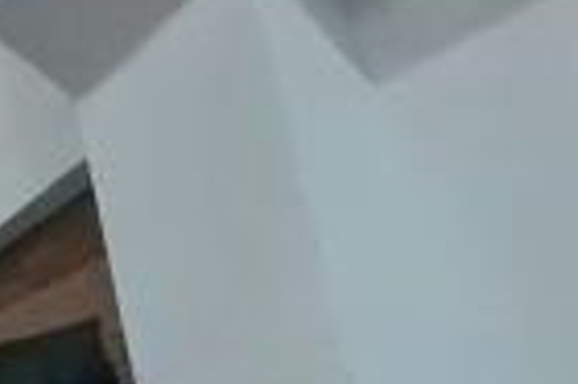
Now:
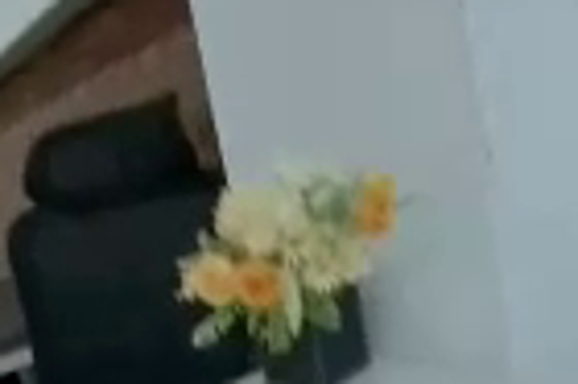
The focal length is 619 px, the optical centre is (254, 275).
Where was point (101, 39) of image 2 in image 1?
[32, 265]
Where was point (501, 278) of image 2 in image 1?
out of view
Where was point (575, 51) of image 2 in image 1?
[433, 278]
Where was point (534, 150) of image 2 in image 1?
[396, 372]
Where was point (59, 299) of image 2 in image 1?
out of view
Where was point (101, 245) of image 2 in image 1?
out of view
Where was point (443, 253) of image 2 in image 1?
out of view
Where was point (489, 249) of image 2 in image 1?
out of view
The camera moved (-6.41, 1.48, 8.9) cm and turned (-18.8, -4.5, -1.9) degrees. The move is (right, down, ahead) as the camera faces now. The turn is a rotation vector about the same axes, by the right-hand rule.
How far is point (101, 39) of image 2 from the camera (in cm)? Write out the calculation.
Same point in image 1: (32, 265)
Lens distortion: too large to triangulate
Estimated depth ≈ 137.7 cm
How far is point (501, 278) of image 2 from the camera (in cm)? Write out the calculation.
Same point in image 1: out of view, so can't triangulate
Estimated depth ≈ 56.2 cm
